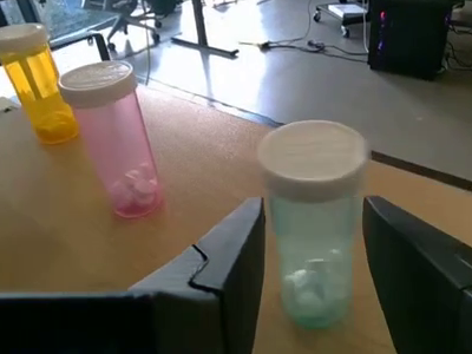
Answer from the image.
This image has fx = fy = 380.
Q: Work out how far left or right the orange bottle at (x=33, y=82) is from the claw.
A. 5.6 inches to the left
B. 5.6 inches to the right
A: A. 5.6 inches to the left
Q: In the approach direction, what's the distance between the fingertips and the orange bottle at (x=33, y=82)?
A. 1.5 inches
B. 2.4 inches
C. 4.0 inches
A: C. 4.0 inches
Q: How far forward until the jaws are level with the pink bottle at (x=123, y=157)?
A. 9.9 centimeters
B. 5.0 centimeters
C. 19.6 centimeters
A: B. 5.0 centimeters
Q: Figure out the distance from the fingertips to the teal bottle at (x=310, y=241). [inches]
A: 0.6 inches
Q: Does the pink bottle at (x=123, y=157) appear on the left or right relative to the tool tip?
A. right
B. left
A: B. left
